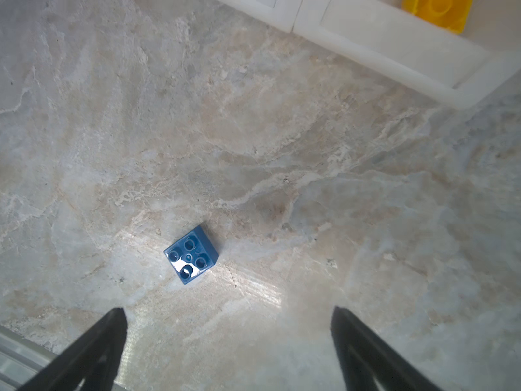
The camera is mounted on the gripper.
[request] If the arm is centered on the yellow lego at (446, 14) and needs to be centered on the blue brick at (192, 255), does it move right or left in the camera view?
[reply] Left.
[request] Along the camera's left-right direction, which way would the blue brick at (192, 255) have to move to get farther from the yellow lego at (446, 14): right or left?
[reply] Left.
